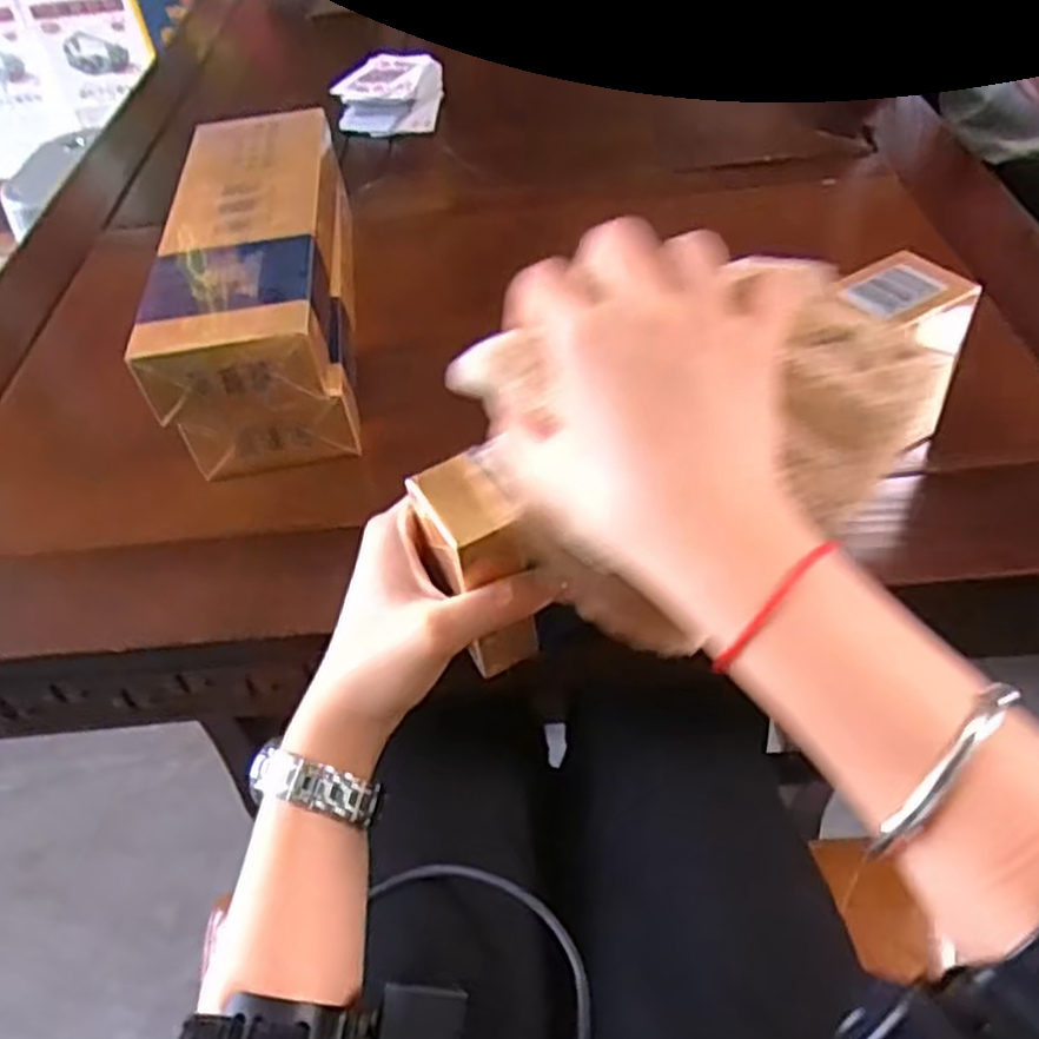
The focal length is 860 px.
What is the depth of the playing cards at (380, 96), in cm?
77.0
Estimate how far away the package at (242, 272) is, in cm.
52.0
